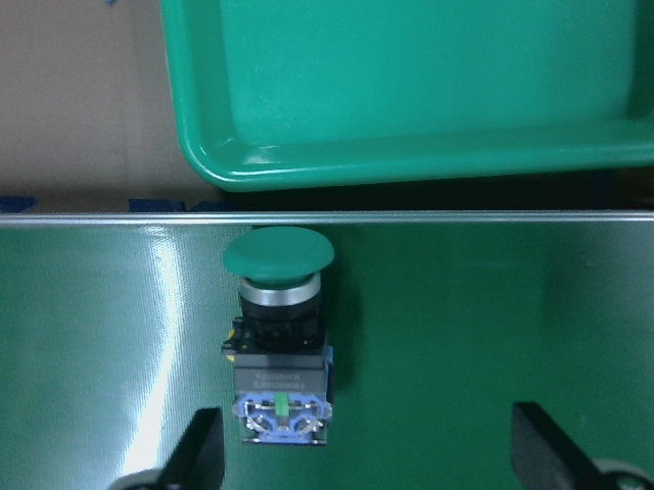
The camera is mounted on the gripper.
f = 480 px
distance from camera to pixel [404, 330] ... 194 mm
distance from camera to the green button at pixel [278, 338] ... 167 mm
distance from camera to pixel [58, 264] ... 193 mm
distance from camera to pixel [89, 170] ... 252 mm
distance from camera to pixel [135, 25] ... 237 mm
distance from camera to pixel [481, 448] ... 201 mm
